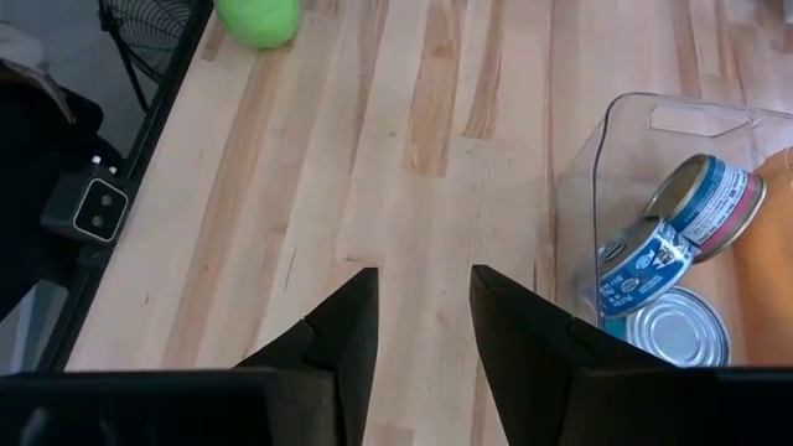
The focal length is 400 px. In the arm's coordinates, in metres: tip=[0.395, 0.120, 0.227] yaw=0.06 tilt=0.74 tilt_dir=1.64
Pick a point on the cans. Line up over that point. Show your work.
Cans: pixel (677, 248)
Going straight down, the gripper lands at: (408, 352)
Offset right in the image ≈ 0.183 m
Offset up in the image ≈ 0.063 m
Image right, in the arm's axes = (cos(yaw), sin(yaw)) = (cos(0.06), sin(0.06)) = (0.998, 0.060)
Image up, in the arm's axes = (-sin(yaw), cos(yaw)) = (-0.060, 0.998)
Move = offset right × image right + offset up × image up = 0.183 × (0.998, 0.060) + 0.063 × (-0.060, 0.998) = (0.179, 0.074) m
Goal = tip + move = (0.395, 0.120) + (0.179, 0.074) = (0.574, 0.194) m
Distance to move = √(0.179² + 0.074²) = 0.194 m
Lined up already (within 0.02 m)? 0.194 ≥ 0.02, so no
